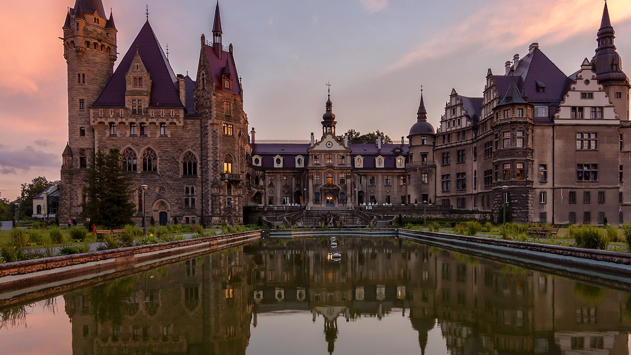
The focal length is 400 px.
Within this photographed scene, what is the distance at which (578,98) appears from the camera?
4217 centimetres

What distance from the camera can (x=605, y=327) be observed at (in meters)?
8.76

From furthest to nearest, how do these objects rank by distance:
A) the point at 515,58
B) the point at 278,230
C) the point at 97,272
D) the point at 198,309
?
the point at 515,58 > the point at 278,230 > the point at 97,272 > the point at 198,309

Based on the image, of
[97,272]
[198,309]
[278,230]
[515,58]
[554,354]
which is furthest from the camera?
[515,58]

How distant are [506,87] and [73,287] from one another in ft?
153

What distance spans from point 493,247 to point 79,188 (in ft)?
151

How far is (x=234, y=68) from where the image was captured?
57.6 m

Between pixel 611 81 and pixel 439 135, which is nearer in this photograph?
pixel 611 81

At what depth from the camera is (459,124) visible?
55387 millimetres

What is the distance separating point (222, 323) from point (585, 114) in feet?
154

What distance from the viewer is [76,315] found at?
10.8m

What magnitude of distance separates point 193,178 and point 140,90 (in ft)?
40.8

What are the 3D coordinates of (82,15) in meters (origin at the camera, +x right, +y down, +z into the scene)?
(-27.88, -19.42, 48.60)

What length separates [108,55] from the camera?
169 feet

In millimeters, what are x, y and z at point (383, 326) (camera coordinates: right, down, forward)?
(1677, 3620, 9743)

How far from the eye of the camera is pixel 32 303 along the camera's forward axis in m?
12.3

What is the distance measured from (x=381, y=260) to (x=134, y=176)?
125 feet

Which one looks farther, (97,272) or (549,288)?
(97,272)

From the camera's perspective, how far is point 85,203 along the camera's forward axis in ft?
136

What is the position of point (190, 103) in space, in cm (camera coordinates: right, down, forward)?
(-1694, -1008, 5464)

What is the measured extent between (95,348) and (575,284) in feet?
48.3

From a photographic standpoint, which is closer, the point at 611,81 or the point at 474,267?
the point at 474,267

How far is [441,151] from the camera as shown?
58835 mm
